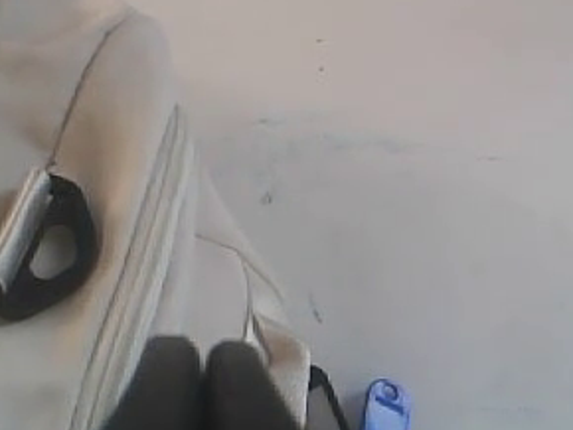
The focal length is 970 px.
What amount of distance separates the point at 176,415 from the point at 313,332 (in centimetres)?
37.4

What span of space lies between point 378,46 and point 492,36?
68 mm

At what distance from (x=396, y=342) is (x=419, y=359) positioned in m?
0.01

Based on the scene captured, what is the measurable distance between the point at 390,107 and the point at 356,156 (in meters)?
0.04

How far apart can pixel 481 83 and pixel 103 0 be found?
10.95 inches

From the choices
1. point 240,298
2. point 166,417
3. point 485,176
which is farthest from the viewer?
point 485,176

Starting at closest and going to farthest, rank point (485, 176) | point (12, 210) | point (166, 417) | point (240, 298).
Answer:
point (166, 417) < point (12, 210) < point (240, 298) < point (485, 176)

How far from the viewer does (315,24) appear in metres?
0.58

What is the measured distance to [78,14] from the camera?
1.099 ft

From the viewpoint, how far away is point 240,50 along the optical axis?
0.56 meters

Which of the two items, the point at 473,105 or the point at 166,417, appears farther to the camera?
the point at 473,105

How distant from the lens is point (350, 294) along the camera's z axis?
481mm

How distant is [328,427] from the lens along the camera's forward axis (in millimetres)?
440

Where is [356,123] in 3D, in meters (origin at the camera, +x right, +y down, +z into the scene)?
(0.039, -0.051, 0.540)

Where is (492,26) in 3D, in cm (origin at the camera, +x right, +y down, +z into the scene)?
(12.2, -11.2, 58.6)

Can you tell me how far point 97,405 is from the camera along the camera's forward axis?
263 millimetres

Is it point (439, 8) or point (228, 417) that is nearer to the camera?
point (228, 417)

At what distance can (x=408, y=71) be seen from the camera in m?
0.56

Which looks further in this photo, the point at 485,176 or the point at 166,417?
the point at 485,176

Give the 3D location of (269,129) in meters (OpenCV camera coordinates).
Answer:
(-0.009, -0.047, 0.535)

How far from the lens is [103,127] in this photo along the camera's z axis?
317 millimetres

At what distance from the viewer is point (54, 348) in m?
0.27

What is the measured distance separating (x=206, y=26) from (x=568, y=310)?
0.843ft
